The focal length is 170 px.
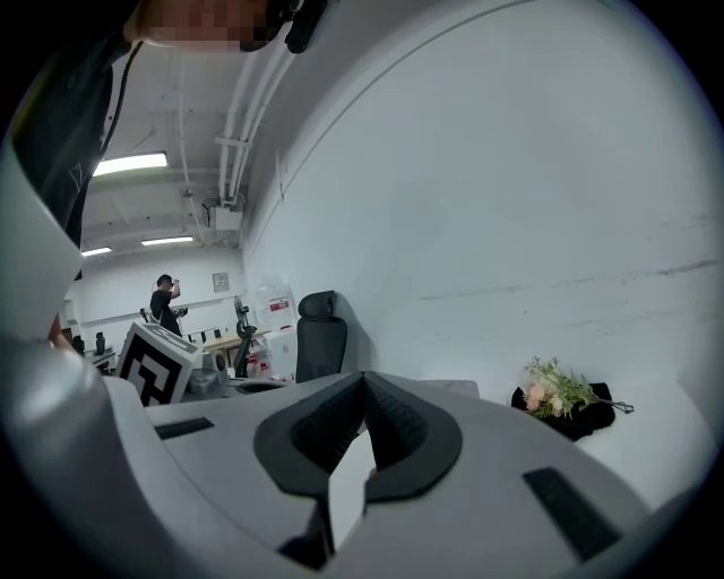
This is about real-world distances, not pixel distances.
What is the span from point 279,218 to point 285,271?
0.560m

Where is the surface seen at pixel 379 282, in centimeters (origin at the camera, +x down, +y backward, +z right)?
(-2.8, -74.0, 6.8)

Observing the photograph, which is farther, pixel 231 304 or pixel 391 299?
pixel 231 304

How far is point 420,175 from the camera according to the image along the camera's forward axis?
527 mm

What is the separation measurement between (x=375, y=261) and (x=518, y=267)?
530mm

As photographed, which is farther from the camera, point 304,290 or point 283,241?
point 283,241

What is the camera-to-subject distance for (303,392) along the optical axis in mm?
69

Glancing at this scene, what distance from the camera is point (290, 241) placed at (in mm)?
1430

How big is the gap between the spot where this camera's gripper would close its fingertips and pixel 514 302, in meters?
0.505

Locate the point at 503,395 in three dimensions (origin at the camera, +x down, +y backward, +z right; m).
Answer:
(0.343, -0.402, 0.448)

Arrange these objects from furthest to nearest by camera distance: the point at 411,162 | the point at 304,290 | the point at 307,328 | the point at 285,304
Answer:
the point at 285,304
the point at 304,290
the point at 307,328
the point at 411,162

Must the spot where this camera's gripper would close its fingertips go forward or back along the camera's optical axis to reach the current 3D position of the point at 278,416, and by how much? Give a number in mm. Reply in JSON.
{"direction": "back", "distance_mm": 56}

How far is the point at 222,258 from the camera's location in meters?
4.210

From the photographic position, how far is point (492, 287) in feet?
1.389

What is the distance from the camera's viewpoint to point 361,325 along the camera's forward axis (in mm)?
869

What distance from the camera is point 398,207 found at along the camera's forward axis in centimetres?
61.4

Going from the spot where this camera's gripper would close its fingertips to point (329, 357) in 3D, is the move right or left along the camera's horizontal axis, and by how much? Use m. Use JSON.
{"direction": "left", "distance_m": 0.180}

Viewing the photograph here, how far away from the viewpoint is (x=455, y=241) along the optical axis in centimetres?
48.7

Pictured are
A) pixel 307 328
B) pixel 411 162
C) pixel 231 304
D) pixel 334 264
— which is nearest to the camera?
pixel 411 162

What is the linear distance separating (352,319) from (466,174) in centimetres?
81.3

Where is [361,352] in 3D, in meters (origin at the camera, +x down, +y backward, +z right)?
(0.350, -0.900, -0.014)

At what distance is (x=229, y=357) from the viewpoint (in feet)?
9.247

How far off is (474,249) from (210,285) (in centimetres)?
588.1

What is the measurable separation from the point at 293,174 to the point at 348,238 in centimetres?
99.4

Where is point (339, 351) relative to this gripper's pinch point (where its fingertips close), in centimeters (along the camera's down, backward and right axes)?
(26.6, -72.6, -11.6)

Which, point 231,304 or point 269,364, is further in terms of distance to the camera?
point 231,304

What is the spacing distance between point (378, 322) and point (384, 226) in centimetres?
42.7
